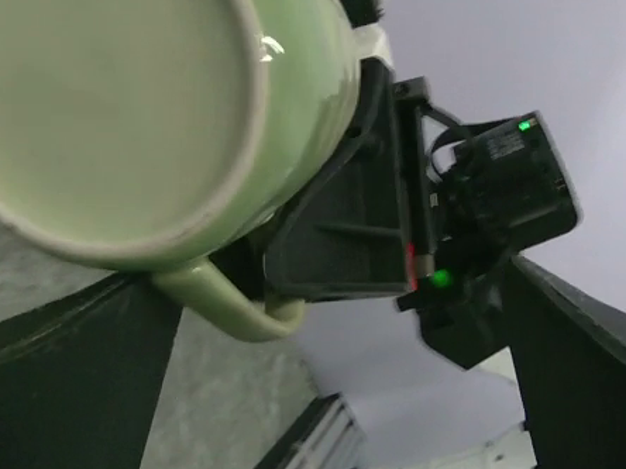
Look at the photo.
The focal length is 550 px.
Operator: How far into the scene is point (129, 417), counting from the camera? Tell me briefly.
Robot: About 120 mm.
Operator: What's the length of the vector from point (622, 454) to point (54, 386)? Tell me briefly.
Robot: 87 mm
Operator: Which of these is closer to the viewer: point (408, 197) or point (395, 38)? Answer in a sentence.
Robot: That would be point (408, 197).
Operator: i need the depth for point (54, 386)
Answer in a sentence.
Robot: It's 93 mm away.
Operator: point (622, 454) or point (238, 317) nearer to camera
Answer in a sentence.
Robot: Point (622, 454) is closer.
